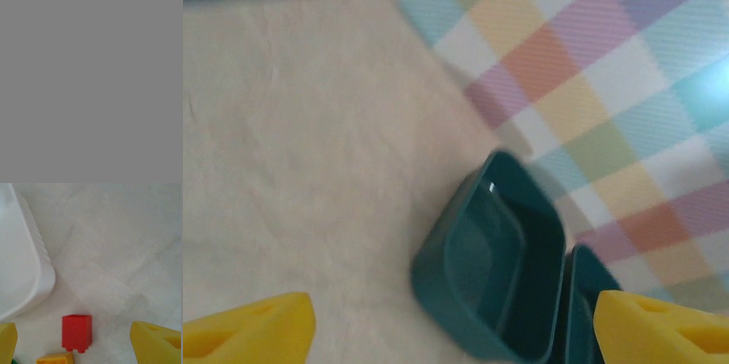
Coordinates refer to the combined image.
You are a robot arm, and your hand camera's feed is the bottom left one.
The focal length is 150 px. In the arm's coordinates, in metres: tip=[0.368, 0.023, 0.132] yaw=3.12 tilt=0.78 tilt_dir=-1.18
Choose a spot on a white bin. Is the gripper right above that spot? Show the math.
White bin: pixel (39, 285)
Where the gripper would land: (105, 318)
Gap right in the picture ≈ -0.066 m
Gap up in the picture ≈ 0.041 m
Picture right, in the arm's axes = (cos(yaw), sin(yaw)) = (cos(3.12), sin(3.12)) = (-1.000, 0.022)
Picture up, in the arm's axes = (-sin(yaw), cos(yaw)) = (-0.022, -1.000)
Move = gap right · picture right + gap up · picture up = -0.066 · (-1.000, 0.022) + 0.041 · (-0.022, -1.000) = (0.065, -0.042) m
Goal = tip + move = (0.368, 0.023) + (0.065, -0.042) = (0.433, -0.019) m
Length of the move = √(0.065² + (-0.042)²) = 0.077 m
Lined up (within 0.02 m)? 0.077 ≥ 0.02, so no
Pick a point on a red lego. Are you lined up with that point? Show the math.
Red lego: pixel (77, 333)
Where the gripper would land: (105, 318)
Gap right in the picture ≈ -0.030 m
Gap up in the picture ≈ -0.016 m
Picture right, in the arm's axes = (cos(yaw), sin(yaw)) = (cos(3.12), sin(3.12)) = (-1.000, 0.022)
Picture up, in the arm's axes = (-sin(yaw), cos(yaw)) = (-0.022, -1.000)
Move = gap right · picture right + gap up · picture up = -0.030 · (-1.000, 0.022) + (-0.016) · (-0.022, -1.000) = (0.030, 0.015) m
Goal = tip + move = (0.368, 0.023) + (0.030, 0.015) = (0.398, 0.038) m
Length of the move = √(0.030² + 0.015²) = 0.034 m
Lined up (within 0.02 m)? 0.034 ≥ 0.02, so no
